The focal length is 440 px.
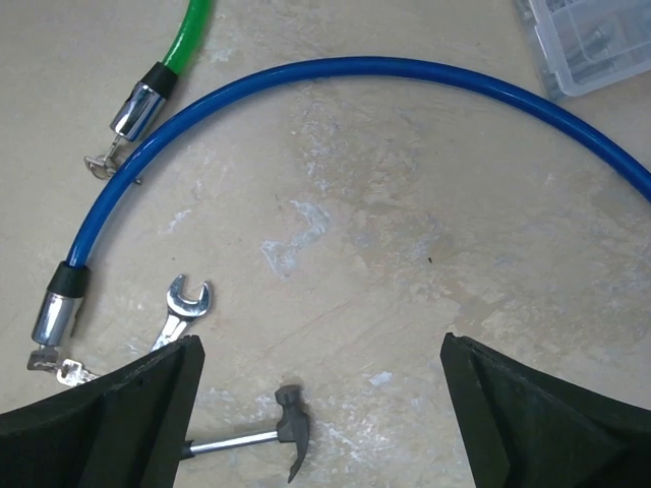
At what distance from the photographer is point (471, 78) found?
0.298 meters

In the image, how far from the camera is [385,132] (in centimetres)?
31.3

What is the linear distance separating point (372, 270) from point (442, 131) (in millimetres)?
109

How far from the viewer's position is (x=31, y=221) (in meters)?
0.339

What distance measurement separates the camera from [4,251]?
1.121 ft

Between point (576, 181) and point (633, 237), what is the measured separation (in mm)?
55

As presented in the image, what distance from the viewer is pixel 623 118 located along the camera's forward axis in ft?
0.976

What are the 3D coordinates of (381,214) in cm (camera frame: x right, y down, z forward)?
(4.0, -2.1, 31.4)

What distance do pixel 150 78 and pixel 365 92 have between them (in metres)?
0.150

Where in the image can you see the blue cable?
(377, 66)

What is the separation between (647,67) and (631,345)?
0.181 m

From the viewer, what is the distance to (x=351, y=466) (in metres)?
0.321

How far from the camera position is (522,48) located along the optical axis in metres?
0.302

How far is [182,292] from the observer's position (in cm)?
32.8

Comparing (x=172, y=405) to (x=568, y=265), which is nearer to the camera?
(x=172, y=405)

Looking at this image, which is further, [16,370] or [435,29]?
[16,370]

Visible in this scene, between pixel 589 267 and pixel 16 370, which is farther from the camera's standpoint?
pixel 16 370

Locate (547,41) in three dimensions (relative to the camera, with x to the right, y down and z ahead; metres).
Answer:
(0.135, -0.123, 0.267)
